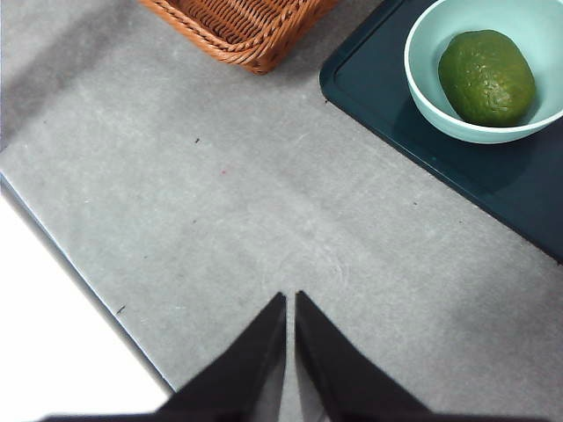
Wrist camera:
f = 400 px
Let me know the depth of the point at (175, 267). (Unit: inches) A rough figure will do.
Roughly 13 inches.
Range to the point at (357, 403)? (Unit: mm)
Roughly 68 millimeters.
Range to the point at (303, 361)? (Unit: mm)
Roughly 98 millimeters.
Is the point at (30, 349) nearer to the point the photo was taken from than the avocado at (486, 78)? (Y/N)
N.
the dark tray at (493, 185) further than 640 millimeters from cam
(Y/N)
N.
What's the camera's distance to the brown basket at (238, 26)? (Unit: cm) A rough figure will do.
Roughly 39 centimeters.
